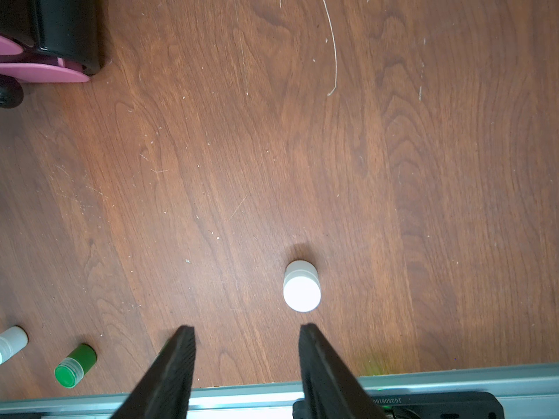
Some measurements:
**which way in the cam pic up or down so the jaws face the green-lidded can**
down

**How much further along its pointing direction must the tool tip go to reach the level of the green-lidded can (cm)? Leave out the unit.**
12.3

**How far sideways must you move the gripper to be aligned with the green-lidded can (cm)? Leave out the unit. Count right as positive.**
-22.2

